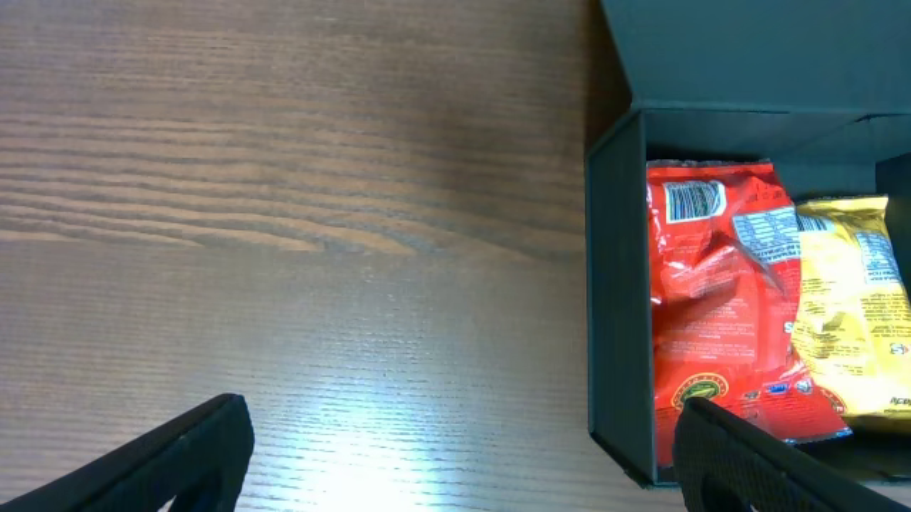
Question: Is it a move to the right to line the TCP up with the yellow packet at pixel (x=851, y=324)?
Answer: Yes

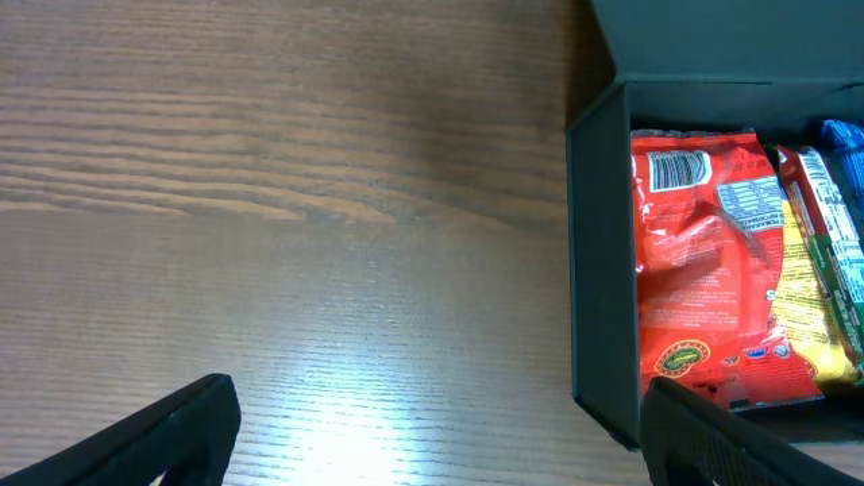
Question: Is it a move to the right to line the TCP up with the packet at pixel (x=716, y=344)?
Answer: Yes

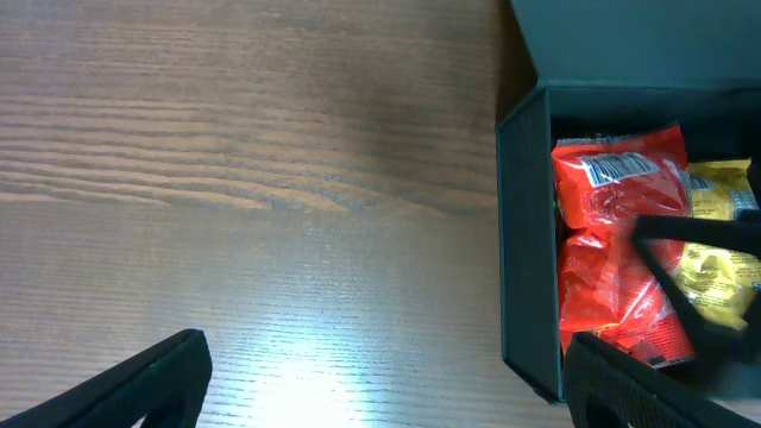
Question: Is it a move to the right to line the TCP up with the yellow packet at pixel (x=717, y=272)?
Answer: Yes

